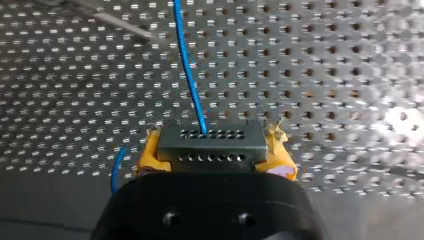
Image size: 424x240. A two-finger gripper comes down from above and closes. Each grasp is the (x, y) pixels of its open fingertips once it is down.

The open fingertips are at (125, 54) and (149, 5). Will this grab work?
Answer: Yes

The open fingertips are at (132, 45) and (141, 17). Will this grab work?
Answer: Yes

